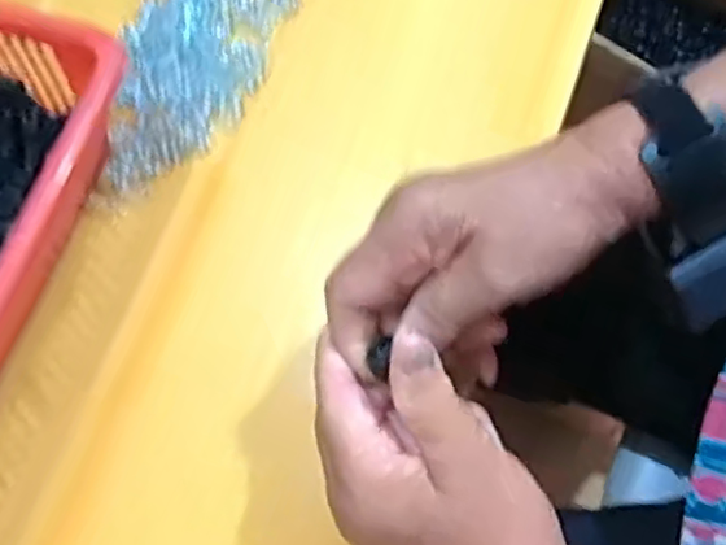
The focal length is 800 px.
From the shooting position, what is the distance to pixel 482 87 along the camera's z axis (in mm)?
475

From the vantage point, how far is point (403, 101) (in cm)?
48.4

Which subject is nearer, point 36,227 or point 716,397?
point 716,397

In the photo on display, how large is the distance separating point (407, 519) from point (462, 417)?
0.042 metres

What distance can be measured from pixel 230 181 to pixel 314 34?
100mm

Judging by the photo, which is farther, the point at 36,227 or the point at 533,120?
the point at 533,120

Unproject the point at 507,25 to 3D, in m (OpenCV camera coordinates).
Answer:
(0.086, -0.145, 0.458)

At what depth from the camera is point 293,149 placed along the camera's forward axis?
0.494 m

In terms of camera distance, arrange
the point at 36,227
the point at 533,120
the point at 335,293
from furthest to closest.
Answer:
1. the point at 533,120
2. the point at 36,227
3. the point at 335,293

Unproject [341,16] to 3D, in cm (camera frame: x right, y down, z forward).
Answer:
(-1.1, -14.9, 46.9)

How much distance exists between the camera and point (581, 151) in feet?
0.970

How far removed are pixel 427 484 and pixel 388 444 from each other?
26 mm

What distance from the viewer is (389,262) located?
12.15 inches

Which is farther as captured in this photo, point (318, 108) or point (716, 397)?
point (318, 108)

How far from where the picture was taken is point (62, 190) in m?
0.410

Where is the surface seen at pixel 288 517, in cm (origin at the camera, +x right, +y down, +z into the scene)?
(-3.2, 11.2, 38.2)

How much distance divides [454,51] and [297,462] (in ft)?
0.815

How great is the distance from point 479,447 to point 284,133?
0.856ft

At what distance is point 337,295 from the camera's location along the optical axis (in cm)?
32.5

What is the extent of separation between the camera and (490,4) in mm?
454

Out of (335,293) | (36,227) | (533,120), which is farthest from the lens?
(533,120)

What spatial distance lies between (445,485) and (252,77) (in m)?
0.249

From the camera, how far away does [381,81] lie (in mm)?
482
